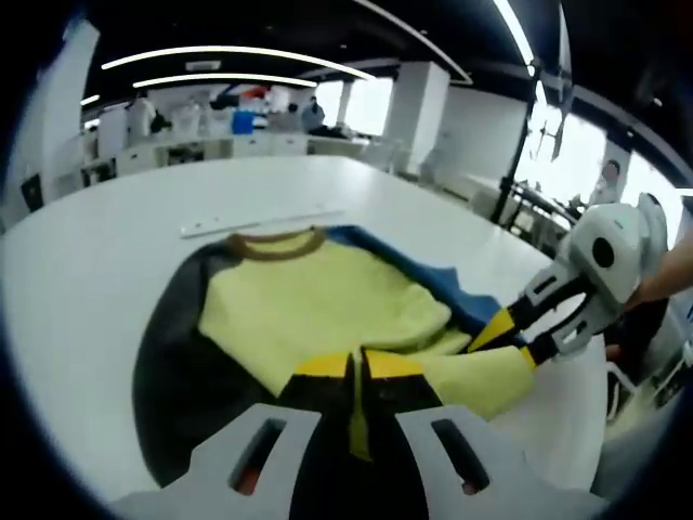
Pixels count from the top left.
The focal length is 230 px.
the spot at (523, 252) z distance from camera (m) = 0.47
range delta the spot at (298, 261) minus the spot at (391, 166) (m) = -2.17
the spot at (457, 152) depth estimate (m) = 3.89
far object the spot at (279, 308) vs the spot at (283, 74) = spot at (283, 74)
